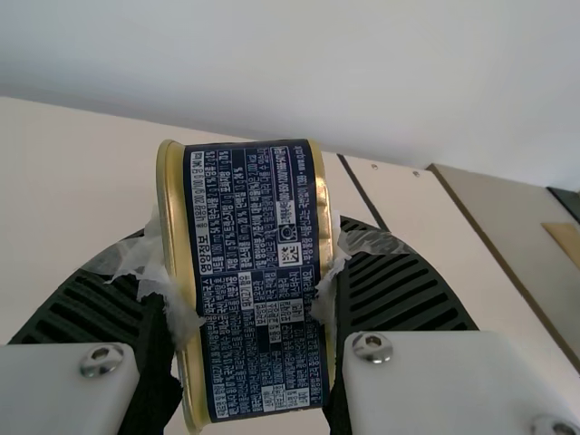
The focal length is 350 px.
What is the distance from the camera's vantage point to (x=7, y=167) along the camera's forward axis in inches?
12.83

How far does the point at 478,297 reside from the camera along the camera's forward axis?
608 millimetres

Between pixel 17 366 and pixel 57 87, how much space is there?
48.8 cm

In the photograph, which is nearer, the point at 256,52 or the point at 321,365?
the point at 321,365

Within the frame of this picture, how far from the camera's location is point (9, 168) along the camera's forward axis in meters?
0.33

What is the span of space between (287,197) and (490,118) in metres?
0.85

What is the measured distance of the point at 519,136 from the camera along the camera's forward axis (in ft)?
2.97

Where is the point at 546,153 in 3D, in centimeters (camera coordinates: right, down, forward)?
(76.8, -17.4, 104.6)

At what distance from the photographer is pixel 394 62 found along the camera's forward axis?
0.57 metres

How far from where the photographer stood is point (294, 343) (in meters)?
0.10

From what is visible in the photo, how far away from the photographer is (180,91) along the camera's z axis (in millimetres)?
510

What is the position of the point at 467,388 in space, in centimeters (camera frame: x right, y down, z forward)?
(3.0, 3.0, 6.0)

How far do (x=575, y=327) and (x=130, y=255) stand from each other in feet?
3.04

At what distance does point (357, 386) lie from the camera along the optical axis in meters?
0.06

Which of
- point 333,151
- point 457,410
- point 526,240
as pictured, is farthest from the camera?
point 526,240

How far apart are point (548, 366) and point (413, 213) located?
0.34m

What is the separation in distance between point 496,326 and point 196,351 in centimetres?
62.2

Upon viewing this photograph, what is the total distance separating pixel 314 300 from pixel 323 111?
55.7cm

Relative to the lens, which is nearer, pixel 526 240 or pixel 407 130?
pixel 407 130

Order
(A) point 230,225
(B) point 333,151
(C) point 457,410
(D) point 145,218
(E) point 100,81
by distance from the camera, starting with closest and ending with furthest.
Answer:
(C) point 457,410 → (A) point 230,225 → (D) point 145,218 → (E) point 100,81 → (B) point 333,151

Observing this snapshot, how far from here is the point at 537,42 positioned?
63.7 cm

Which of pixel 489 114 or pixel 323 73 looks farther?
pixel 489 114

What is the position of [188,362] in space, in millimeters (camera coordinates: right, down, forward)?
(-29, 43, 100)
